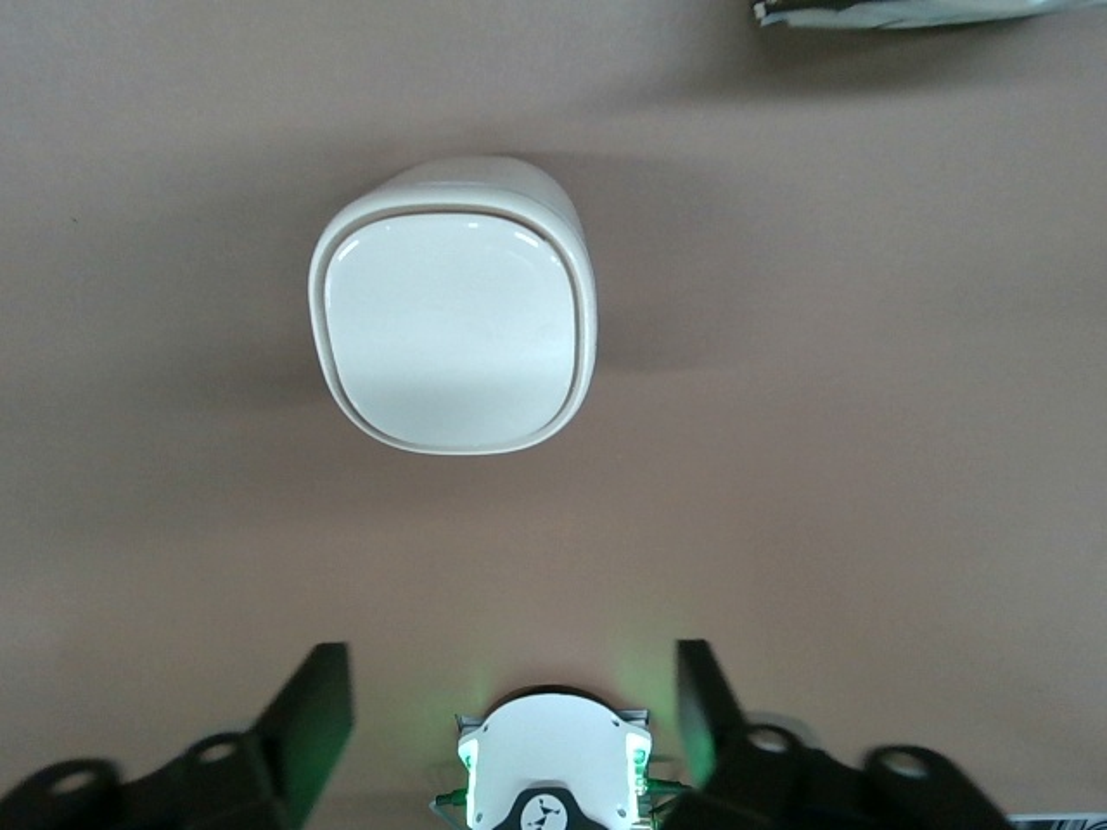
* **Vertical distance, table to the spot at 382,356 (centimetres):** 14.3
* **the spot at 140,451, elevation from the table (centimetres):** 0.0
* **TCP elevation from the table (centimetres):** 31.7
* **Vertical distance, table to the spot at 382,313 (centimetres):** 14.3
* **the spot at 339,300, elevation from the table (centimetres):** 14.1
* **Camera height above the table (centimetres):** 42.6
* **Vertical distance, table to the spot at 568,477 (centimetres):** 0.0
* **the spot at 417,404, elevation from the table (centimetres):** 14.2
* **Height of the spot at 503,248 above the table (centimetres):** 14.3
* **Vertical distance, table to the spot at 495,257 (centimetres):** 14.4
